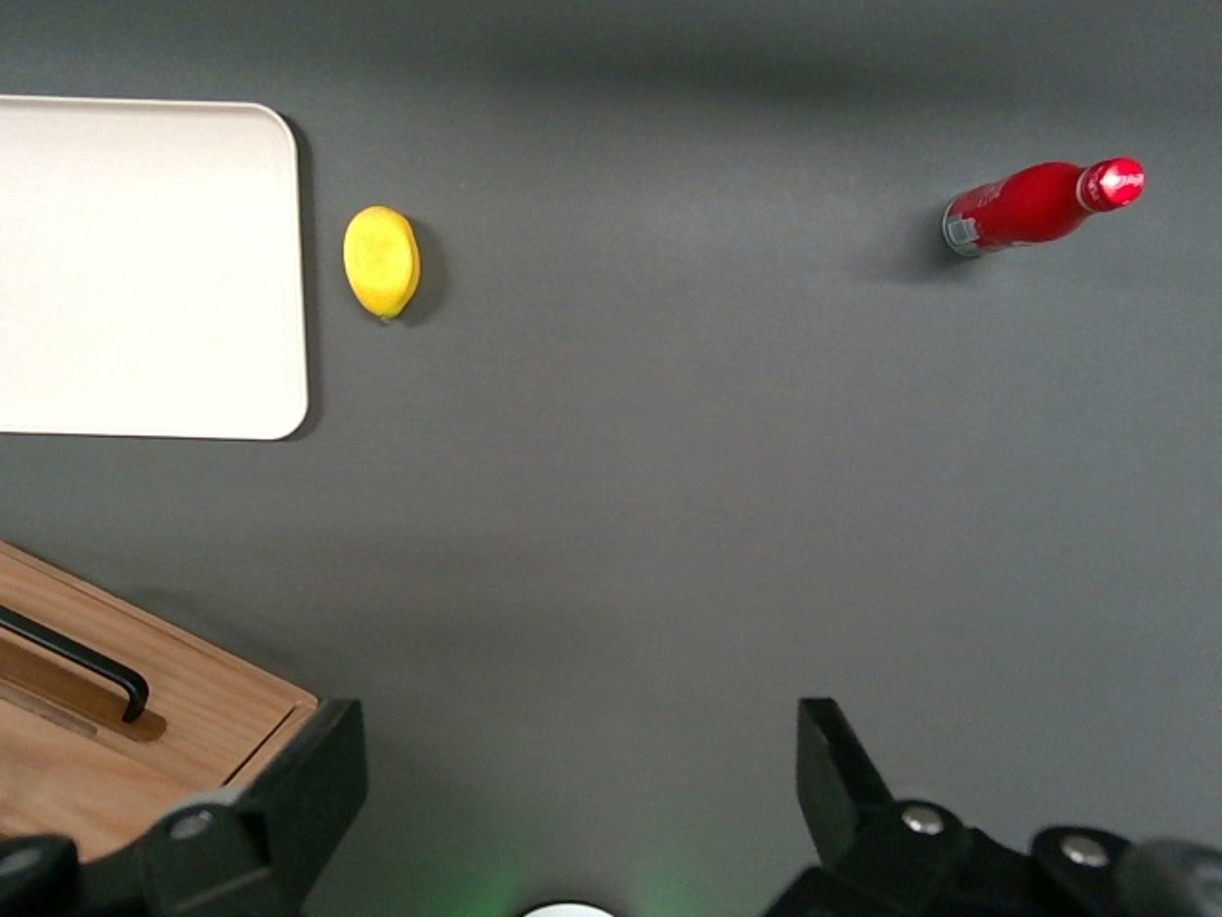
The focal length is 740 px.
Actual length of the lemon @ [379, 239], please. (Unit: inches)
3.4
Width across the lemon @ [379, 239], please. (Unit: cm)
5.7
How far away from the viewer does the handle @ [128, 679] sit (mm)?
535
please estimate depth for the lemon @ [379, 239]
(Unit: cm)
57.2
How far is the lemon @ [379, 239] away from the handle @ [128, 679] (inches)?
14.8
